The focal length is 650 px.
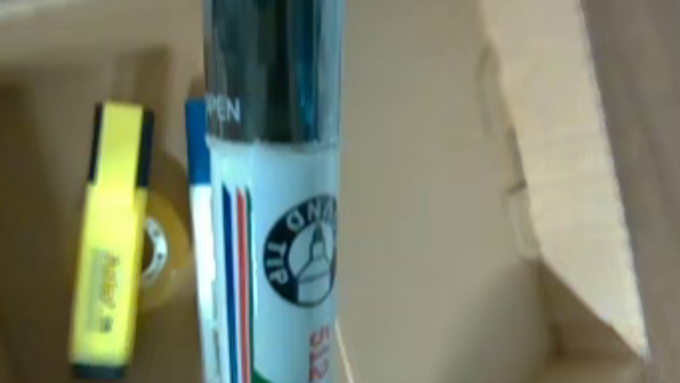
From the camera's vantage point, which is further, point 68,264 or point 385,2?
point 68,264

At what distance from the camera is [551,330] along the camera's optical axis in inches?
12.13

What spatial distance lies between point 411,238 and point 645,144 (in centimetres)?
17.9

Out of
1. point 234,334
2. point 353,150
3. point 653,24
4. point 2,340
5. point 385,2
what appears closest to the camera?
point 234,334

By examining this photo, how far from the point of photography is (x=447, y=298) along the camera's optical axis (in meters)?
0.261

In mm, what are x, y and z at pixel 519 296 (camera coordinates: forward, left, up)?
(296, -80, -47)

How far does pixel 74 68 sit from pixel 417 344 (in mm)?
191

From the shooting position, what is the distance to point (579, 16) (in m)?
0.277

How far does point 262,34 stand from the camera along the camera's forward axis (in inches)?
2.68

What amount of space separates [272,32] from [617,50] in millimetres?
329

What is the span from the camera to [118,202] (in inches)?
10.23

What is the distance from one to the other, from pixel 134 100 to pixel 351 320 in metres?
0.148

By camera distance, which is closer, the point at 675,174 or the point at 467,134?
the point at 467,134

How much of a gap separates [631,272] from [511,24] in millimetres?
118

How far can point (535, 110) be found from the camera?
29.4 cm

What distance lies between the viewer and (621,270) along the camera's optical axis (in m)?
0.289

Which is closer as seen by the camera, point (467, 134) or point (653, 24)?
point (467, 134)

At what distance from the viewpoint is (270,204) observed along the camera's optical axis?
0.237ft

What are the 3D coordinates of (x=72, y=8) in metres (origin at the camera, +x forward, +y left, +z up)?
(0.199, 0.084, 0.057)

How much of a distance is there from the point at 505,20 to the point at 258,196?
24.6 cm

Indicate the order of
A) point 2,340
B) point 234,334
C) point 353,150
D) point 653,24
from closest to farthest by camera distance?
1. point 234,334
2. point 353,150
3. point 2,340
4. point 653,24

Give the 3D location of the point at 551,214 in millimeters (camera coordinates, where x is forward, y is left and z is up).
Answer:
(300, -94, -11)

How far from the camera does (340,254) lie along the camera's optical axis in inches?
8.78
